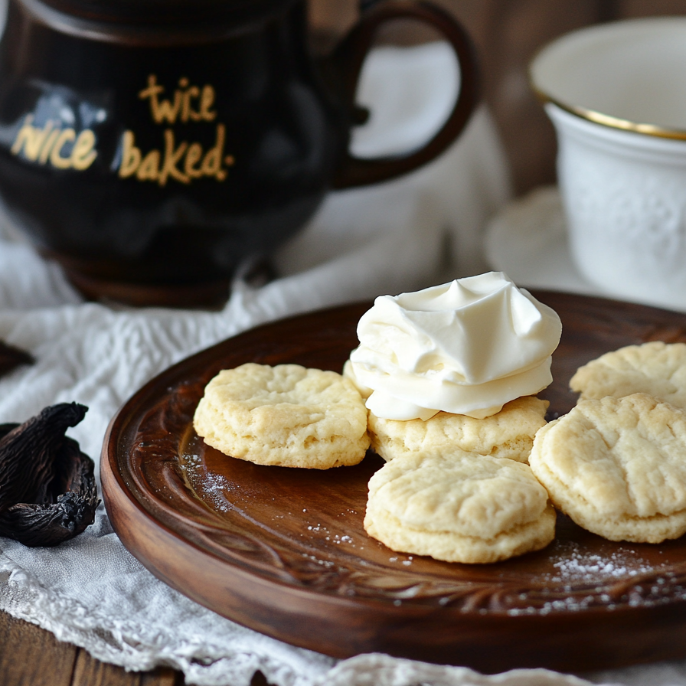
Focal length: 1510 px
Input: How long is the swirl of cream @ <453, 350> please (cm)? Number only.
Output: 6.0
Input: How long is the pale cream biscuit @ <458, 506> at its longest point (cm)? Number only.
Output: 4.7
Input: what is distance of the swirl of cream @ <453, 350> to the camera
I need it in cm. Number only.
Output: 40.8
